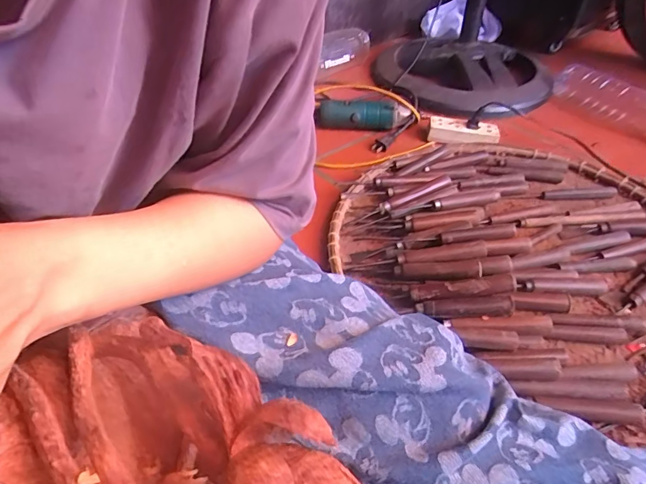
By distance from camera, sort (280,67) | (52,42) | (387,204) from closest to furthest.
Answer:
(52,42)
(280,67)
(387,204)

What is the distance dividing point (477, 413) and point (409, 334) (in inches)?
2.85

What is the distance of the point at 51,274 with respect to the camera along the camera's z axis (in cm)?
18.9

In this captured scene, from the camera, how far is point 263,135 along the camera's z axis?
27.1 cm

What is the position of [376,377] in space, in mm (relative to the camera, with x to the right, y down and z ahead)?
(37, 94, 310)

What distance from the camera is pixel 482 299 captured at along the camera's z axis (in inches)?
19.65

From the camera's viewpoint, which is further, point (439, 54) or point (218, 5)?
point (439, 54)

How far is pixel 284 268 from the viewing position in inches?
14.71

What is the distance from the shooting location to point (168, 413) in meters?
0.25

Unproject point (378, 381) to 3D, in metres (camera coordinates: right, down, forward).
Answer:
(0.038, 0.097, 0.309)

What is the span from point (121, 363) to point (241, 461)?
0.14 m

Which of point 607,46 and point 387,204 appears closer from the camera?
point 387,204

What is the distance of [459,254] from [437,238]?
0.04 m

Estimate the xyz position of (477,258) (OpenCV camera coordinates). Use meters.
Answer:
(0.191, 0.020, 0.556)

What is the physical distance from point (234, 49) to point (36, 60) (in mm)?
83

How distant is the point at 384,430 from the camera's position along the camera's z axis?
314 millimetres

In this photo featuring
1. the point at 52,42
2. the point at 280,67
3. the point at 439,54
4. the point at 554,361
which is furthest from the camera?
the point at 439,54

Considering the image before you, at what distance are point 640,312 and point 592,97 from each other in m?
0.54

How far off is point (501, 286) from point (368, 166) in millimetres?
305

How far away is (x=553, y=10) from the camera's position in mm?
989

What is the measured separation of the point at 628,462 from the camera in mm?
325

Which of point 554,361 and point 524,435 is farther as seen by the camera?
point 554,361

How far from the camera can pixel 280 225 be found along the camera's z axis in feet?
1.09
